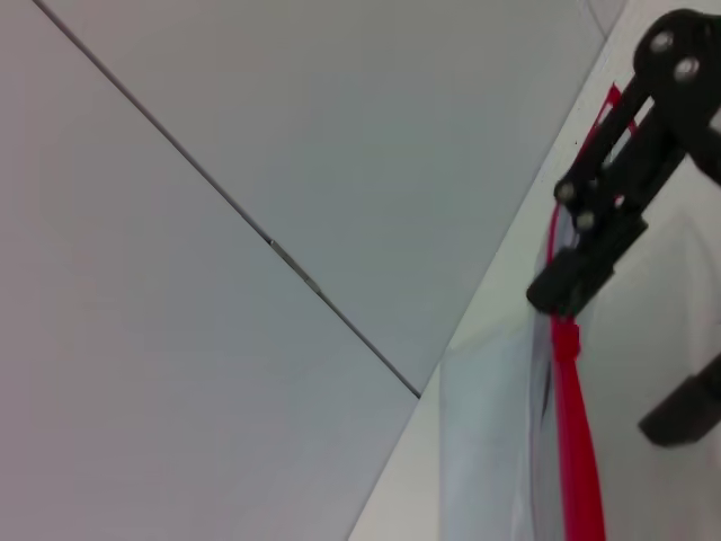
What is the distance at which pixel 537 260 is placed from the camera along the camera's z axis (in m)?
0.493

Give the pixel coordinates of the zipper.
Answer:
[578,451]

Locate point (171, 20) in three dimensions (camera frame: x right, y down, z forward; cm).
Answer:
(-9.1, -12.7, 34.7)

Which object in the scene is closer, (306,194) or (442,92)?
(306,194)

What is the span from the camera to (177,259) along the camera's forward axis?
0.350m

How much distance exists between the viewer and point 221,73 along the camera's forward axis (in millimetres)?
366

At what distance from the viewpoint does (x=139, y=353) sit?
0.336 m

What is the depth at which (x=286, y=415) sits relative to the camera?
0.396m

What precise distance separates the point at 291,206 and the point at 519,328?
17.5cm

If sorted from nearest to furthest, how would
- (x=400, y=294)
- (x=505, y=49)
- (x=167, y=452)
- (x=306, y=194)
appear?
(x=167, y=452), (x=306, y=194), (x=400, y=294), (x=505, y=49)

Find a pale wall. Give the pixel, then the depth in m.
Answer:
(282,135), 0.393 m

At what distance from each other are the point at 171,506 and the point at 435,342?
213 mm

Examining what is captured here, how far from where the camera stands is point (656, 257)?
16.76 inches

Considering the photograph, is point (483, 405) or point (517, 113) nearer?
point (483, 405)

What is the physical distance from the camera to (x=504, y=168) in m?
0.540

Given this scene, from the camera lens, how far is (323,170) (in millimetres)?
414

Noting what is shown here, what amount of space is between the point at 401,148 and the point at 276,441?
20.7 cm

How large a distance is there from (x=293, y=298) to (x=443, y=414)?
130mm

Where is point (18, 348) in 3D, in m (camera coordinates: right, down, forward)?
(-0.145, 0.033, 0.300)
